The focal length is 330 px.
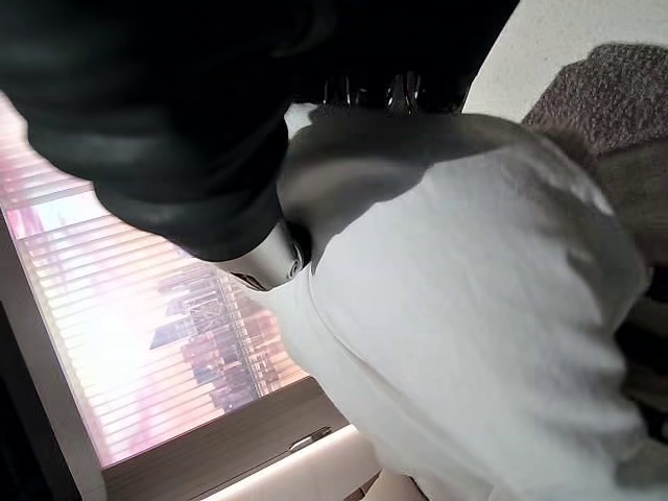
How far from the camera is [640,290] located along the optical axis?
8.7 centimetres

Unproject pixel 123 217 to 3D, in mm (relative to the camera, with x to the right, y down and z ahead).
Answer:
(-42, -11, 71)

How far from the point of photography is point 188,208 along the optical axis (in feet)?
0.222

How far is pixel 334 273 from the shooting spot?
0.312 ft

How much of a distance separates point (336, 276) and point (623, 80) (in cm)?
45.2

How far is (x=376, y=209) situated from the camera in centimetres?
8.4

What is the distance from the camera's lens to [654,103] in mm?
323

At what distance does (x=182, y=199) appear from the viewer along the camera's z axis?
0.217ft

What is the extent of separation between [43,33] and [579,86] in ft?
1.683

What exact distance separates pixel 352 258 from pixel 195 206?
0.042m

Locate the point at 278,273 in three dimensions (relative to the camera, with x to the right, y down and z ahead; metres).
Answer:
(-0.012, 0.002, 0.093)

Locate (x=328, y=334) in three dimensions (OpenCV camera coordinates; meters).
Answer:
(0.003, 0.022, 0.109)

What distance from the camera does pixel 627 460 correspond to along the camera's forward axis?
7.8 centimetres

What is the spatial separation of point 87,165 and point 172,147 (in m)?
0.017

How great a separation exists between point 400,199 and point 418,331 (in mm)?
33

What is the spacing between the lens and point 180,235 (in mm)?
72

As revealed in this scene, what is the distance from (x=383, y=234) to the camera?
3.27 inches
